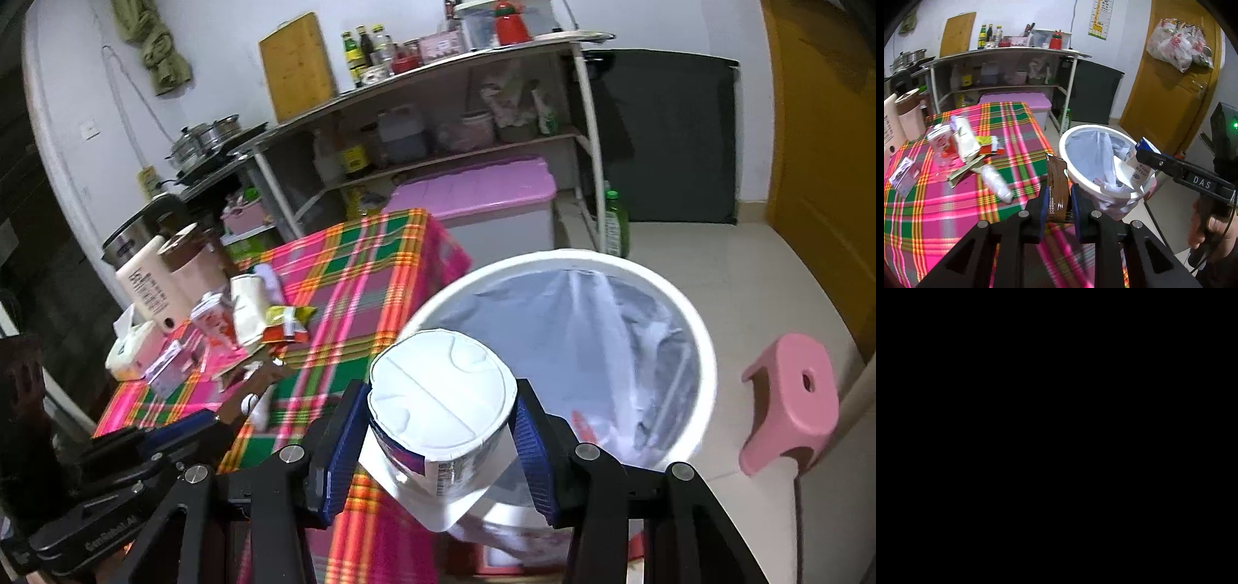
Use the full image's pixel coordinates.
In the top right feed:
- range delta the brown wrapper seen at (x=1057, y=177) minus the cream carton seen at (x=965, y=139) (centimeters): -6.7
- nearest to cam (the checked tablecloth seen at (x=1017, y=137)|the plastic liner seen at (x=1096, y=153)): checked tablecloth
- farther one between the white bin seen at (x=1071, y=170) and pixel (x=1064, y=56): pixel (x=1064, y=56)
